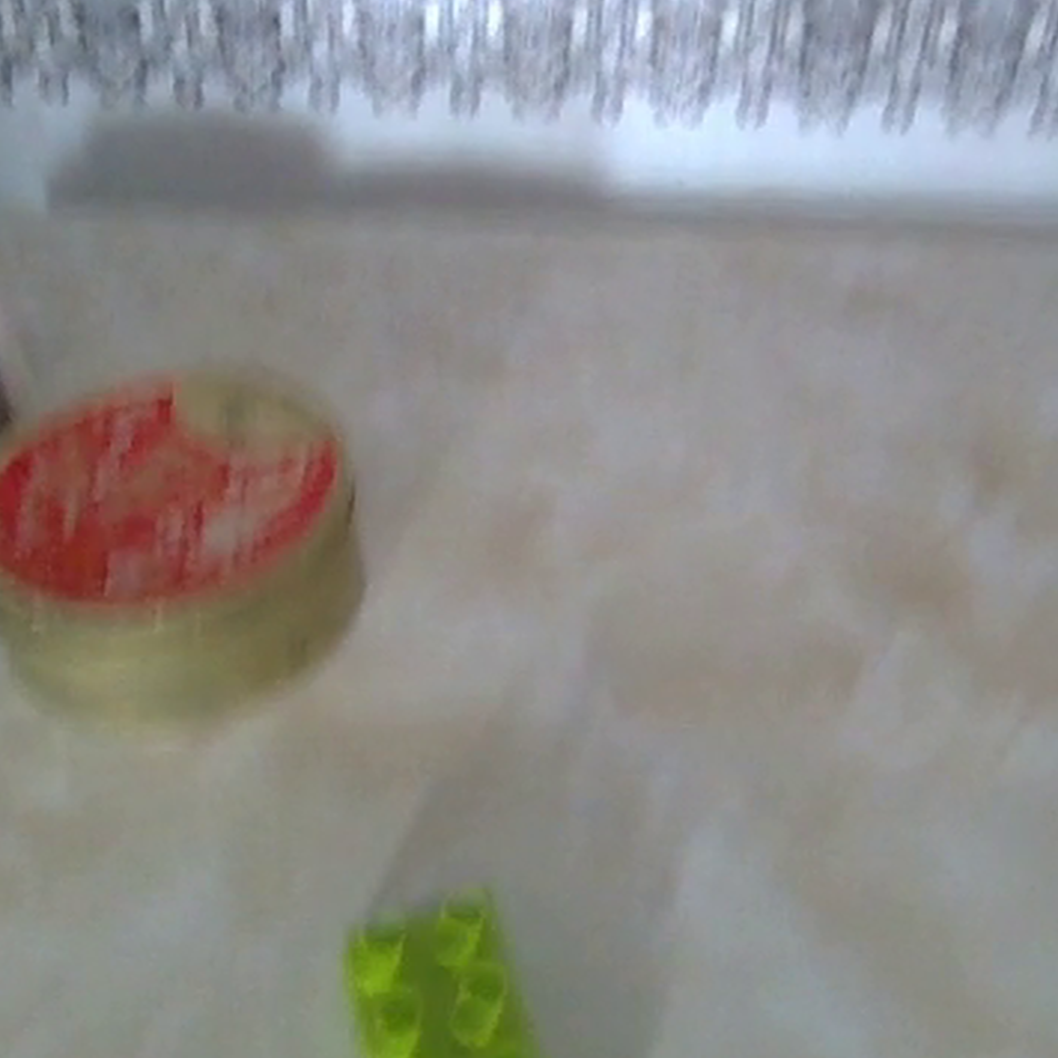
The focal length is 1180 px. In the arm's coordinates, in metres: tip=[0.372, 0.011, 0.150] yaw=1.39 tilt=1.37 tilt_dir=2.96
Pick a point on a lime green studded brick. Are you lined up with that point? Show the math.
Lime green studded brick: at (448, 1038)
Going straight down, the gripper lands: below the picture
Error right in the picture ≈ -0.018 m
Error up in the picture ≈ 0.052 m
Picture right, in the arm's axes = (cos(yaw), sin(yaw)) = (cos(1.39), sin(1.39)) = (0.180, 0.984)
Picture up, in the arm's axes = (-sin(yaw), cos(yaw)) = (-0.984, 0.180)
Move = error right × picture right + error up × picture up = -0.018 × (0.180, 0.984) + 0.052 × (-0.984, 0.180) = (-0.054, -0.008) m
Target = tip + move = (0.372, 0.011) + (-0.054, -0.008) = (0.318, 0.003) m
Length of the move = √((-0.054)² + (-0.008)²) = 0.055 m
Lined up (within 0.02 m)? 0.055 ≥ 0.02, so no
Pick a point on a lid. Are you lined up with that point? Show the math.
Lid: at (156, 502)
Going straight down, the gripper lands: below the picture
Error right in the picture ≈ -0.097 m
Error up in the picture ≈ 0.170 m
Picture right, in the arm's axes = (cos(yaw), sin(yaw)) = (cos(1.39), sin(1.39)) = (0.180, 0.984)
Picture up, in the arm's axes = (-sin(yaw), cos(yaw)) = (-0.984, 0.180)
Move = error right × picture right + error up × picture up = -0.097 × (0.180, 0.984) + 0.170 × (-0.984, 0.180) = (-0.185, -0.065) m
Target = tip + move = (0.372, 0.011) + (-0.185, -0.065) = (0.187, -0.054) m
Length of the move = √((-0.185)² + (-0.065)²) = 0.196 m
Lined up (within 0.02 m)? 0.196 ≥ 0.02, so no
